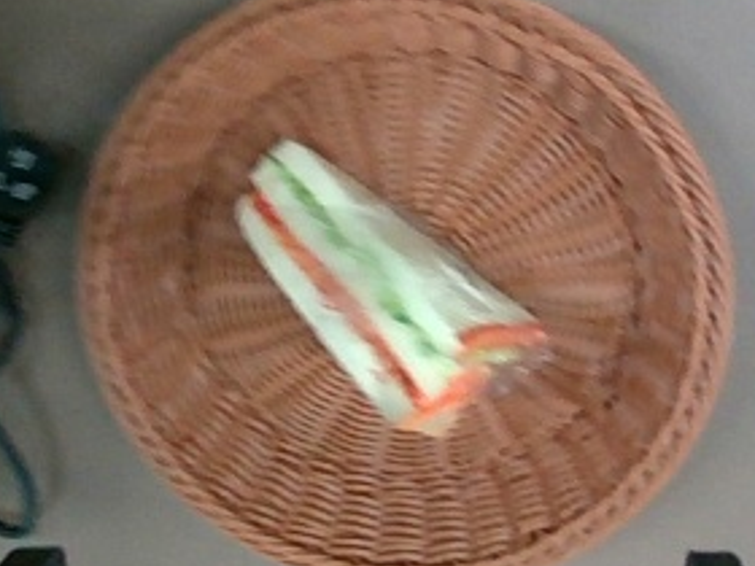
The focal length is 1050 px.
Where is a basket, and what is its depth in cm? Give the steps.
Position in the image: (459, 95)
Opposite edges: (82, 281), (732, 281)
Apparent span = 732 - 82 = 650 px
Actual span ≈ 29.7 cm
Distance from the camera = focal length * actual span / apparent span = 1050 * 29.7 / 650 = 48.0 cm
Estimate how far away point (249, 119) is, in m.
0.499
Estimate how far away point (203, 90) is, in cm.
46.7
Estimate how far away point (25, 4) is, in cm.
50.6
